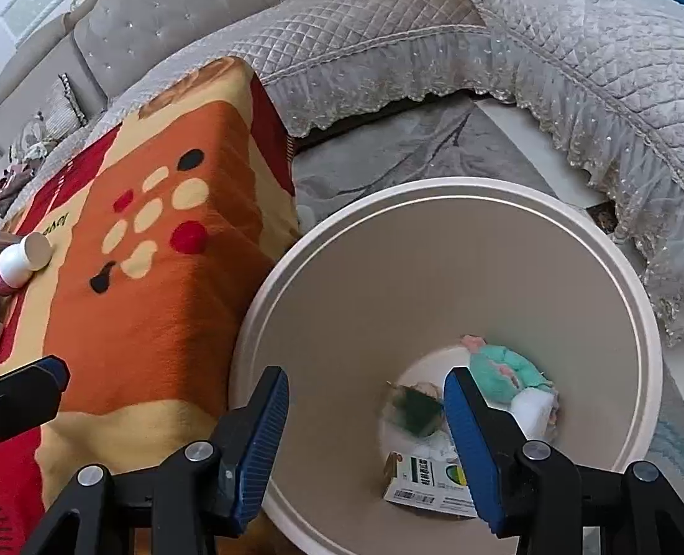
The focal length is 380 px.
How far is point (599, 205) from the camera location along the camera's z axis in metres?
0.65

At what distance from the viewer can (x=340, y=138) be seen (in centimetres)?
109.3

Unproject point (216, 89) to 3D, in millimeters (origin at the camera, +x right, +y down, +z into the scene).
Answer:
(-150, -221, 396)

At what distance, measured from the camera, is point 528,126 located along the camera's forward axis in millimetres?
855

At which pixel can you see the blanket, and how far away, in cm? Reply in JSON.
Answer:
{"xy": [158, 312], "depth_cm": 20.0}

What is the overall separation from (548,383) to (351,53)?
90.7 centimetres

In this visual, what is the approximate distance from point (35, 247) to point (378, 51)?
0.91m

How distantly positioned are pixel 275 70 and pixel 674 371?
3.638 feet

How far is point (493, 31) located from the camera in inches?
31.44

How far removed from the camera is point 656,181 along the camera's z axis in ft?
1.26

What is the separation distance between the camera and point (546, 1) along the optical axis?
0.54 meters

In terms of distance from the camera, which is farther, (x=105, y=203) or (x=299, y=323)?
(x=105, y=203)

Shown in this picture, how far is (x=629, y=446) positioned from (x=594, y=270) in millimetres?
113

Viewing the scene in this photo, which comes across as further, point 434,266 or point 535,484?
point 434,266

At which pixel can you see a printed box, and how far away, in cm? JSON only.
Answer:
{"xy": [430, 480], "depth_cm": 32.4}

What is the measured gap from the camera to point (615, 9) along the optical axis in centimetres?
39.7

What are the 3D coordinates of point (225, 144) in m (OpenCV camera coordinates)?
(-0.105, -0.119, 0.319)

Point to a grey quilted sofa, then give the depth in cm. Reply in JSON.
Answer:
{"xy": [573, 45], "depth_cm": 49.1}

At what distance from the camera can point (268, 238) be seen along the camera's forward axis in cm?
32.9

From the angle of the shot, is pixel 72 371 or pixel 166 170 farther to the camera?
pixel 166 170

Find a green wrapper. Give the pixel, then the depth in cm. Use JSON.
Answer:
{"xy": [412, 408], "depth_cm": 40.5}

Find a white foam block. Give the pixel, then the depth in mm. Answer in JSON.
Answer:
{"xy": [533, 405], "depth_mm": 323}
